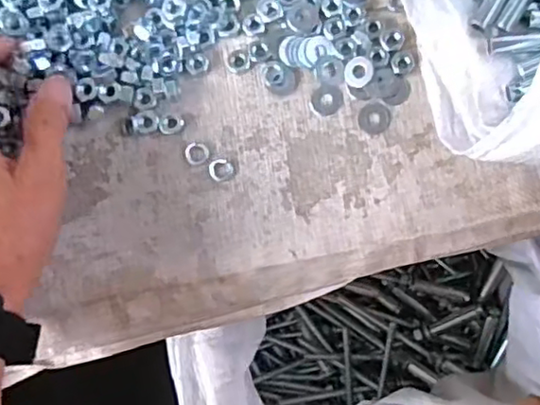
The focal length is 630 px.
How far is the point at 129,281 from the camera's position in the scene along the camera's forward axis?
0.39 metres

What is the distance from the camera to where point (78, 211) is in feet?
1.31

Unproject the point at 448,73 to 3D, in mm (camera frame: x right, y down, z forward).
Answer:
(107, -77, 356)

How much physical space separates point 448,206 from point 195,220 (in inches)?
5.91

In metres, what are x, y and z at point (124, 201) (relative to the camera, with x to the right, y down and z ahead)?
(-0.083, -0.003, 0.396)

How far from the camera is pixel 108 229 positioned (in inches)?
15.60

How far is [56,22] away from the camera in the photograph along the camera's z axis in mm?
386

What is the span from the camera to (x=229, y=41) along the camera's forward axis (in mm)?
384

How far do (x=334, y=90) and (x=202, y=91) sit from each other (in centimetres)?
8.1

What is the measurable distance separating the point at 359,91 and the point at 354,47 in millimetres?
27

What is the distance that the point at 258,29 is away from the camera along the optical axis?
1.238ft

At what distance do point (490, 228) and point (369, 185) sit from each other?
0.248ft

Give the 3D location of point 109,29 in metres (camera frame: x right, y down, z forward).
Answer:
(-0.094, -0.105, 0.386)

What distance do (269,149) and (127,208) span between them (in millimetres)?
91

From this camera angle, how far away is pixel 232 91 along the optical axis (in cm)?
38.5

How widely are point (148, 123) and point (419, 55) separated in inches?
6.58

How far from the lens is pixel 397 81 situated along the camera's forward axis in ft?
1.20

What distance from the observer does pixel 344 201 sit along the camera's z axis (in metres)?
0.37
